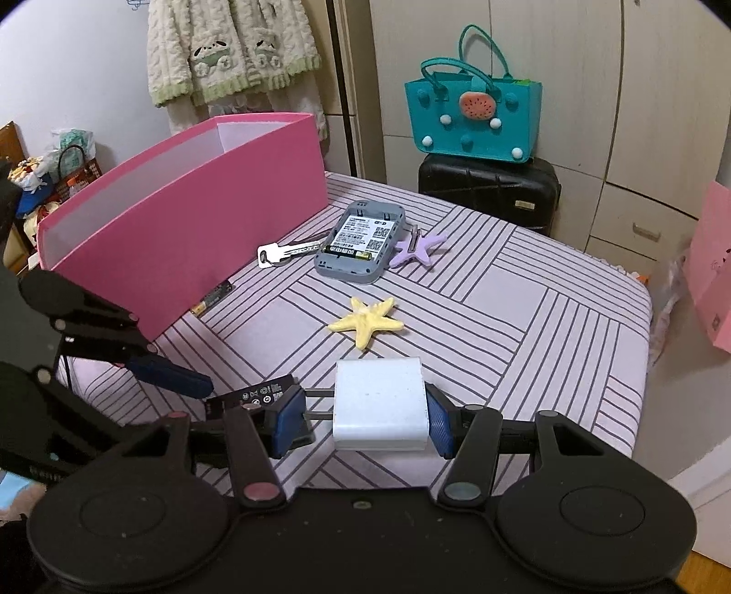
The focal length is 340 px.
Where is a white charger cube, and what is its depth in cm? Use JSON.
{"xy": [379, 403], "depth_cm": 13.1}
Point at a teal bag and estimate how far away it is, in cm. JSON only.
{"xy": [472, 115], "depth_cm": 63.6}
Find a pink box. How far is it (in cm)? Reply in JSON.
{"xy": [183, 234], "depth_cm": 24.3}
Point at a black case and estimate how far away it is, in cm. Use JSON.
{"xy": [489, 192], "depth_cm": 72.6}
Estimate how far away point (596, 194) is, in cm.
75.0
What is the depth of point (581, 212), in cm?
81.4
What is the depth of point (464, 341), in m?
0.228
